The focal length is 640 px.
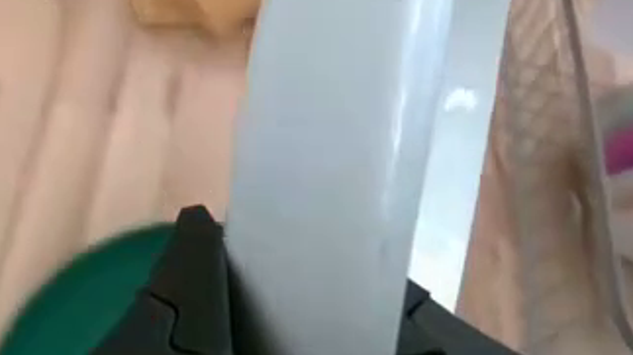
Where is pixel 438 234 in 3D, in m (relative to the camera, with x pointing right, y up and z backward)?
(0.031, -0.015, -0.175)

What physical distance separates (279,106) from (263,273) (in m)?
0.02

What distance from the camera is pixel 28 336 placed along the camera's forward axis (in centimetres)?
35.2

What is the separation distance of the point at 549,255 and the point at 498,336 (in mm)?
90

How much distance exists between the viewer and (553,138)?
1.987 ft

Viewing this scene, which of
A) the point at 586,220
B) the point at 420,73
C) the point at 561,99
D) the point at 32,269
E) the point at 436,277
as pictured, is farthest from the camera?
the point at 561,99

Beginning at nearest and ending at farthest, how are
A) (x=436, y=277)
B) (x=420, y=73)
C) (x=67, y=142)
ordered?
(x=420, y=73), (x=436, y=277), (x=67, y=142)

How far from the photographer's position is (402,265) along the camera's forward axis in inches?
2.67

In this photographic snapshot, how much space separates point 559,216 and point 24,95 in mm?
444

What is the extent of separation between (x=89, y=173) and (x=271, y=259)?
0.39m

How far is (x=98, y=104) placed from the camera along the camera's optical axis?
1.529 ft

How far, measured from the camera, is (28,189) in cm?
41.6

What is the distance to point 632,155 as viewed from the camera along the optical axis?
0.46 meters

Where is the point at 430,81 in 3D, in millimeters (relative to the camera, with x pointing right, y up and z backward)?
(12, 10, -68)

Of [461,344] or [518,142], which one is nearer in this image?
[461,344]

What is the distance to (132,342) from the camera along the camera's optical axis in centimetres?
6.3

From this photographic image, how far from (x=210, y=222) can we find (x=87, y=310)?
31.3cm

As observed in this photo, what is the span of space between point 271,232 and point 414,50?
28mm

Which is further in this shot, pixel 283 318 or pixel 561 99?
pixel 561 99

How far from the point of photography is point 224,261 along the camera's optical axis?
0.278 ft

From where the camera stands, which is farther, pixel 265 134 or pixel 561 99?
pixel 561 99

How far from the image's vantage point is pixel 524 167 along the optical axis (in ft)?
1.90

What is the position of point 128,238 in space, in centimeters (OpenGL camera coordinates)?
(-11.8, -3.8, -38.9)
